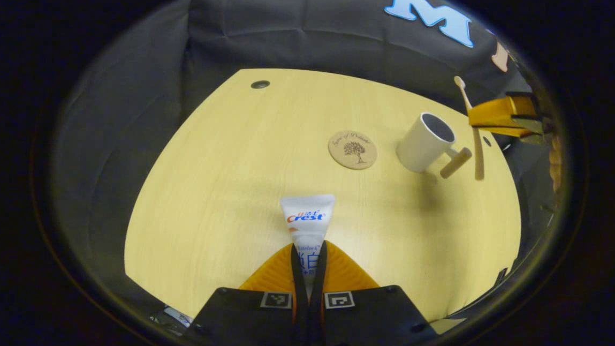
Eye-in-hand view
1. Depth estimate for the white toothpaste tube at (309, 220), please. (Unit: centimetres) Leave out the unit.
14.6
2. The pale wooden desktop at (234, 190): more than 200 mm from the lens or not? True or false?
true
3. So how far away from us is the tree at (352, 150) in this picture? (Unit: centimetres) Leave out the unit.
30.4
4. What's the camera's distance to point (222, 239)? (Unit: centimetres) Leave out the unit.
19.7
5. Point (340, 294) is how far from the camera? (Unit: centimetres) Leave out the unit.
6.3
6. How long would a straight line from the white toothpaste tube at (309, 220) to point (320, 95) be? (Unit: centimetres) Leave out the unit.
39.2
